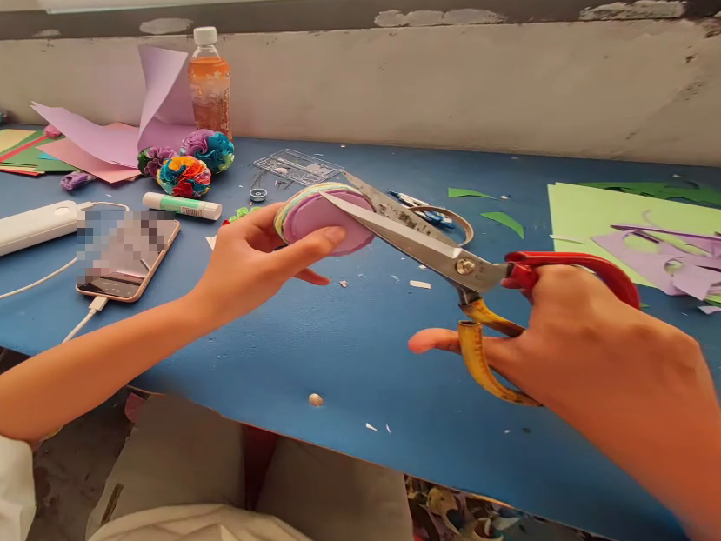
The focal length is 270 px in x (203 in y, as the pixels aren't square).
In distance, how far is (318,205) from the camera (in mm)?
154

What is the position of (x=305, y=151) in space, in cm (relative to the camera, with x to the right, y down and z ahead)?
(-8.5, -29.0, 50.8)

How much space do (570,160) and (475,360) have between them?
0.637 meters

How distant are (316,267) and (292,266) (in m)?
0.185

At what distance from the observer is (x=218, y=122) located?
0.389 meters

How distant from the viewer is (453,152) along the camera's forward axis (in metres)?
0.611

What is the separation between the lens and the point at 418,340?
0.713 feet

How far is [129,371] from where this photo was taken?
160 millimetres

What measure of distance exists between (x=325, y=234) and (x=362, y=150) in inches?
18.76

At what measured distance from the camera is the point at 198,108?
35.6 cm

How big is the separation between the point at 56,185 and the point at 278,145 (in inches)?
16.61

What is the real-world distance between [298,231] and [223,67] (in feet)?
1.360

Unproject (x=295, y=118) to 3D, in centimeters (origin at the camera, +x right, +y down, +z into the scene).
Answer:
(-10.7, -39.5, 52.7)

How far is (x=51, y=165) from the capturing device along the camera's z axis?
0.300m

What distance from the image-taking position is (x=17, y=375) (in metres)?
0.119

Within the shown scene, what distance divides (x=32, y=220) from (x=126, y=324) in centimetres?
27.9

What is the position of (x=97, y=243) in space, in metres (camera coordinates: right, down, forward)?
(-0.313, -0.042, 0.251)

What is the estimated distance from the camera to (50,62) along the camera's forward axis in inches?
13.55
